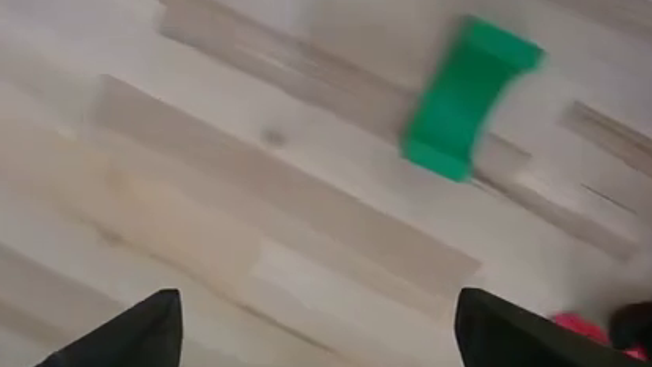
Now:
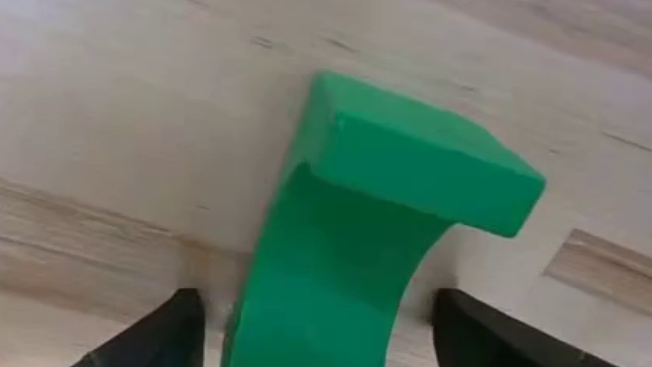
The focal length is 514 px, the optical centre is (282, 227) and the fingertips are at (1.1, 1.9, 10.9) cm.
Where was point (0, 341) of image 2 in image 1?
[299, 129]
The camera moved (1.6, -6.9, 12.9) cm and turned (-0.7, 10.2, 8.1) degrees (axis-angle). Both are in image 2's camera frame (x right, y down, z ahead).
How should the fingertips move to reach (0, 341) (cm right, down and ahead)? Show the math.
Match in image 1: (299, 129)
Lens distortion: small
Corrected for the turn = (299, 129) rotated by (0.7, -10.2, -8.1) degrees = (192, 126)
Shift in y = 126 - 341 = -215 px
Pixels from centre = 126 - 227 = -101 px
Depth = (focal length × move down - pixels from centre × move ahead) / shift = (514 × (-6.9) - (-101) × 12.9) / (-215) = (-3546.6 - (-1302.9)) / (-215) = -2243.7 / (-215) = 10.4 cm
Right of the camera = (x - centre x) × depth / focal length = (0 - 282) × 10.4 / 514 = -5.7 cm
Down from the camera = (y - centre y) × depth / focal length = (341 - 227) × 10.4 / 514 = 2.3 cm
From the fingertips = (right, down, depth) - fingertips = (-5.7, 2.3, 10.4) - (1.1, 1.9, 10.9) = (-6.8, 0.4, -0.5) cm
If I closed now, would that point be between the fingertips? no
